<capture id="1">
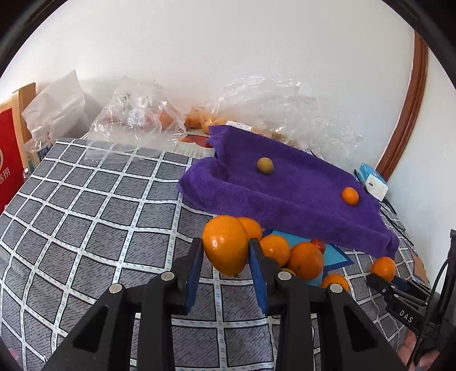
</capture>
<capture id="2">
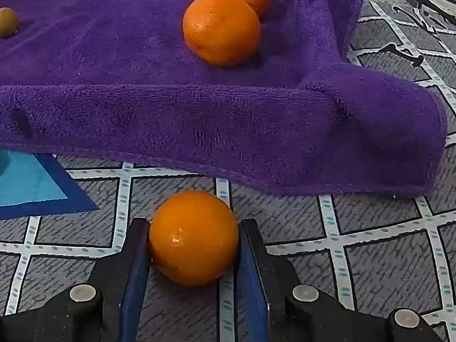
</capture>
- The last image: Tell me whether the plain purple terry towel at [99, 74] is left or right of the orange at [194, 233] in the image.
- left
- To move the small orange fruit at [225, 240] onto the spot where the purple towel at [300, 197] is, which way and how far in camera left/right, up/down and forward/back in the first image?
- right 117 mm, up 26 mm, forward 152 mm
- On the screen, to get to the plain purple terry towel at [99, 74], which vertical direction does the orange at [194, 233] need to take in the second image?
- up
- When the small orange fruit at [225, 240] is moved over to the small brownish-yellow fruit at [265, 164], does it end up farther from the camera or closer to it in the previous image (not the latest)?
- farther
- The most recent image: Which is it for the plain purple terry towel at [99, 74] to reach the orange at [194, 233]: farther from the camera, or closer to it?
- closer
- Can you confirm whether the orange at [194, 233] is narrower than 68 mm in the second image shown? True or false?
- true
